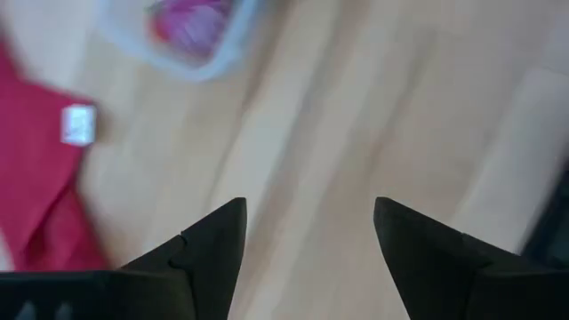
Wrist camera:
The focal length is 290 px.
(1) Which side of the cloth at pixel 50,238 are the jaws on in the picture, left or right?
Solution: right
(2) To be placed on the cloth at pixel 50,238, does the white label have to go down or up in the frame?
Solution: down
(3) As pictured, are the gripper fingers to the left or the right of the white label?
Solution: right
